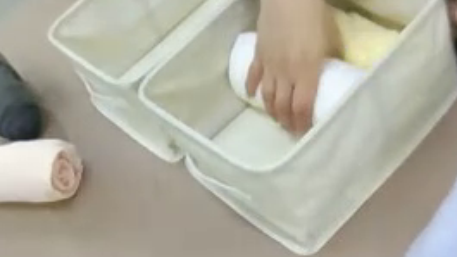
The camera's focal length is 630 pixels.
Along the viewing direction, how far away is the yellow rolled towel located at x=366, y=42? around 65.3 cm
